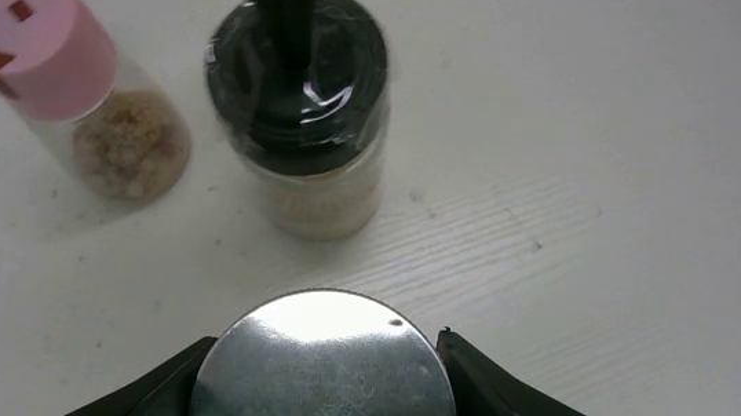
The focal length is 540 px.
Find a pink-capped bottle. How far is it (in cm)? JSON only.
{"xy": [22, 28], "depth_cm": 18.8}
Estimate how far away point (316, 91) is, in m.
0.175
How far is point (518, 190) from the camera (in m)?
0.282
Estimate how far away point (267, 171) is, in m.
0.195
